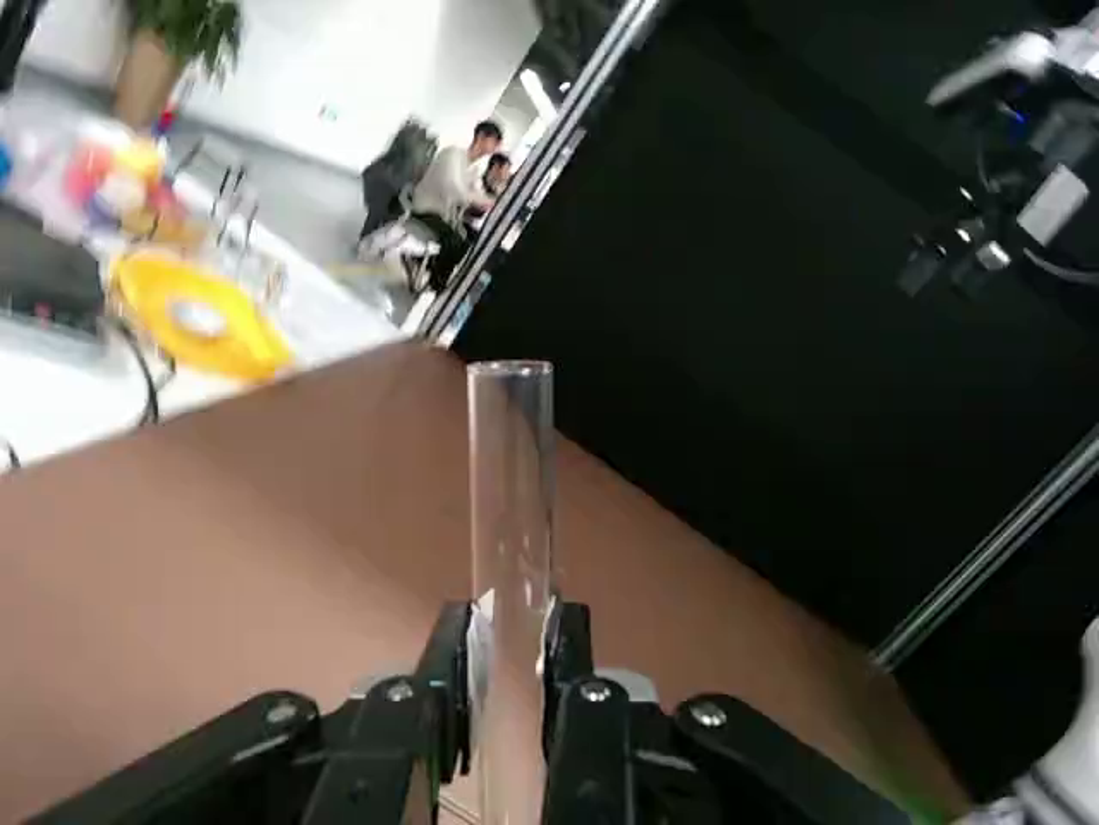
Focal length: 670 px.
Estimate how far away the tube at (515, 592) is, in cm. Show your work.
Real span ≈ 1.6 cm
Edges: (474, 593), (551, 592)
Span in pixels = √((551 - 474)² + (593 - 592)²) = 77 px
Depth = focal length · real span / span in pixels = 670 · 1.6 / 77 = 13.9 cm
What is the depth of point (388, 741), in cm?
9.5
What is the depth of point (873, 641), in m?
1.370
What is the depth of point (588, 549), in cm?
95.1
